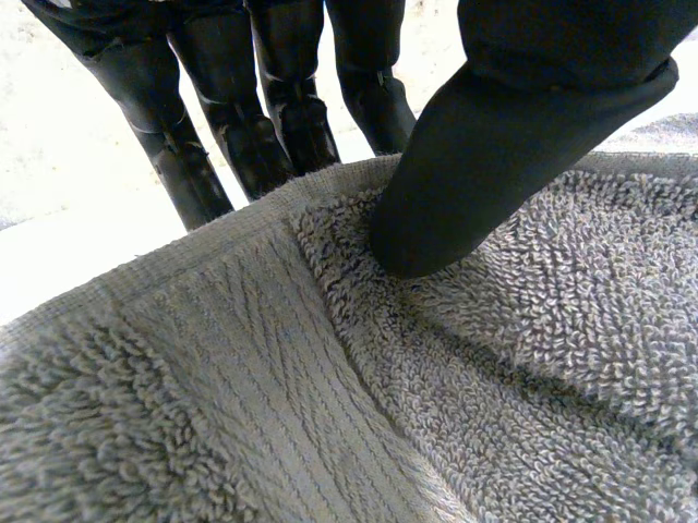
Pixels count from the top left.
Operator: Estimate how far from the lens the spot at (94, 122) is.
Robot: Roughly 54.4 centimeters.
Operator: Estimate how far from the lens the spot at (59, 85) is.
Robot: Roughly 51.5 centimeters.
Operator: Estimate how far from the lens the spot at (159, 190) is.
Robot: Roughly 57.2 centimeters.
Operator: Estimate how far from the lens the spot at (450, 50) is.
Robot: Roughly 66.6 centimeters.
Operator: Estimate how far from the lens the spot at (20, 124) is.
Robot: Roughly 51.8 centimeters.
